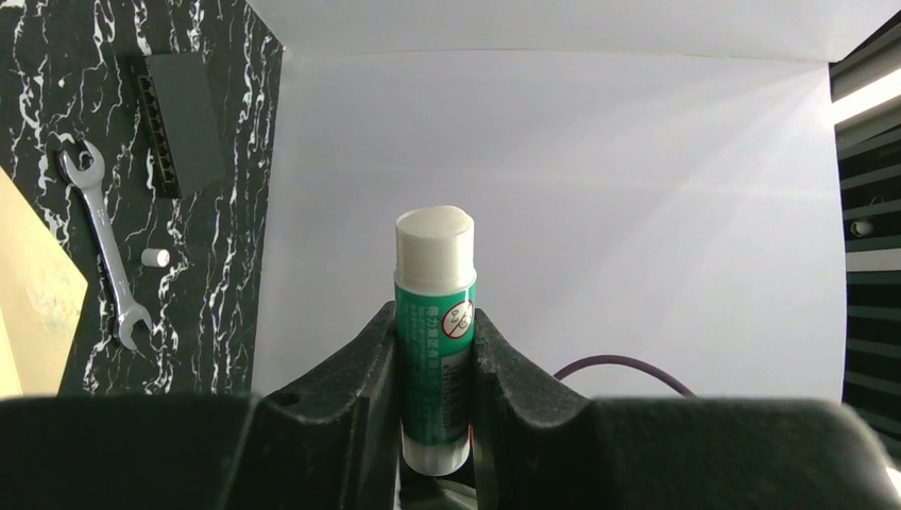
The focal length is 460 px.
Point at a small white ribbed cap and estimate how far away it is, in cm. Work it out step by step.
Location: (436, 228)
Endpoints: (435, 207), (435, 294)
Size in the image = 294 − 207 = 87 px
Real size ≈ 2.0 cm
Distance = focal length × real size ÷ size in the image = 460 × 2.0 ÷ 87 = 10.6 cm
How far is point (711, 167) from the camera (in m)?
0.753
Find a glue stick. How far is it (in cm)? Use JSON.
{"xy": [436, 271], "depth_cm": 10.0}
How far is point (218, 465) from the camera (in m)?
0.034
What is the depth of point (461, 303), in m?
0.106
